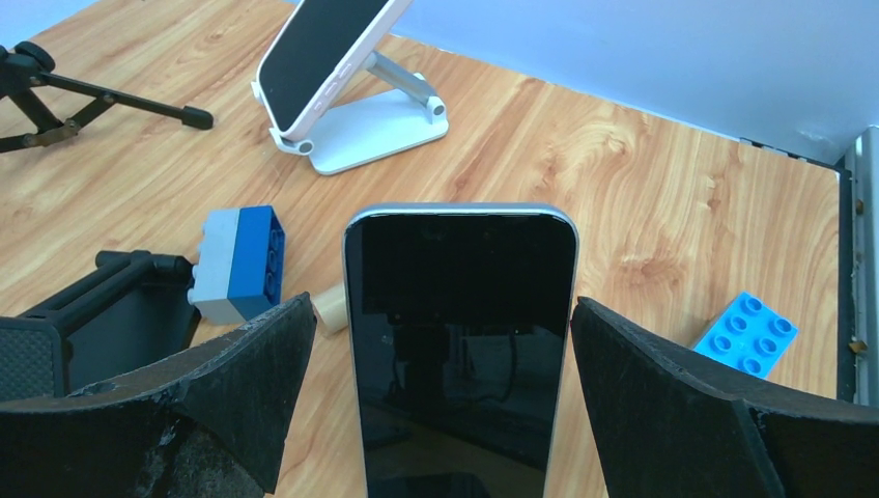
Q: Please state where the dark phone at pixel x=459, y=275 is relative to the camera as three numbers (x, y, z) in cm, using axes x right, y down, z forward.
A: (0.4, 0.7, 13.8)
